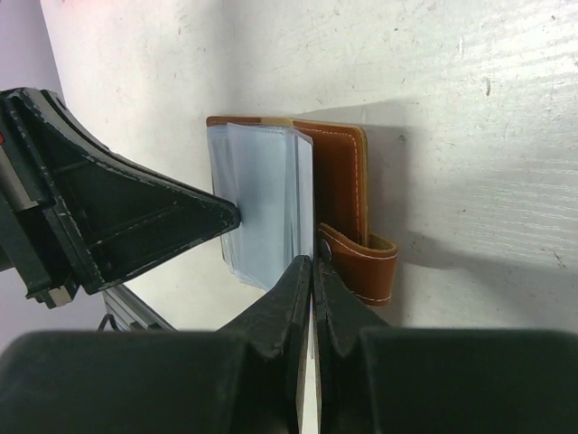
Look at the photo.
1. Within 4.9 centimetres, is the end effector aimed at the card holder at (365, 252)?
yep
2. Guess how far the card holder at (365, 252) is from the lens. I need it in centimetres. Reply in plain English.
The range from the camera to the card holder at (365, 252) is 14.8 centimetres.
